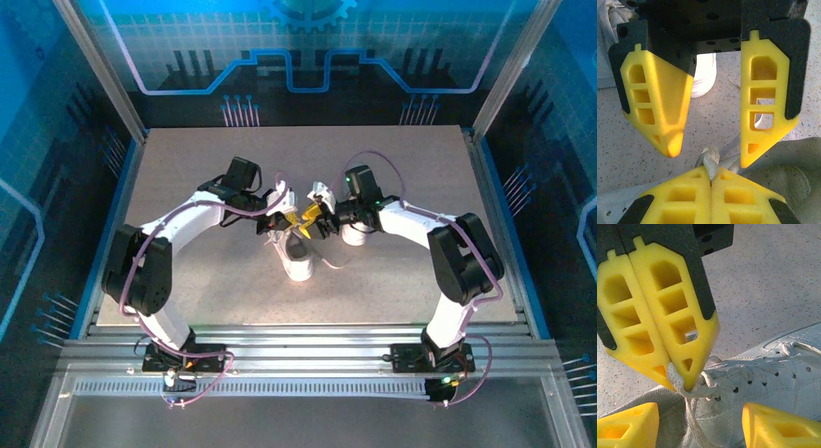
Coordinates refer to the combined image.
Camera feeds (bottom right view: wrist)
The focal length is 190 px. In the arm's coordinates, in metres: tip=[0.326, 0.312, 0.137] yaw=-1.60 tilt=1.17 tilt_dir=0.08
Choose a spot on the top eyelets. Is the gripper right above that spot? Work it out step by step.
Top eyelets: pixel (735, 390)
Going straight down, the gripper lands at: (714, 431)
Offset right in the image ~ 0.016 m
Offset up in the image ~ 0.024 m
Image right, in the arm's axes = (cos(yaw), sin(yaw)) = (cos(-1.60), sin(-1.60)) = (-0.029, -1.000)
Image up, in the arm's axes = (-sin(yaw), cos(yaw)) = (1.000, -0.029)
Move = offset right * image right + offset up * image up = 0.016 * (-0.029, -1.000) + 0.024 * (1.000, -0.029) = (0.024, -0.017) m
Target = tip + move = (0.326, 0.312) + (0.024, -0.017) = (0.350, 0.295) m
Distance to move = sqrt(0.024**2 + (-0.017)**2) = 0.029 m
Lined up (within 0.02 m)? 0.029 >= 0.02, so no
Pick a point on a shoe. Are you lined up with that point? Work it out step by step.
Shoe: pixel (783, 369)
Going straight down, the gripper lands at: (714, 431)
Offset right in the image ~ 0.054 m
Offset up in the image ~ 0.044 m
Image right, in the arm's axes = (cos(yaw), sin(yaw)) = (cos(-1.60), sin(-1.60)) = (-0.029, -1.000)
Image up, in the arm's axes = (-sin(yaw), cos(yaw)) = (1.000, -0.029)
Move = offset right * image right + offset up * image up = 0.054 * (-0.029, -1.000) + 0.044 * (1.000, -0.029) = (0.042, -0.055) m
Target = tip + move = (0.326, 0.312) + (0.042, -0.055) = (0.368, 0.257) m
Distance to move = sqrt(0.042**2 + (-0.055)**2) = 0.069 m
Lined up (within 0.02 m)? 0.069 >= 0.02, so no
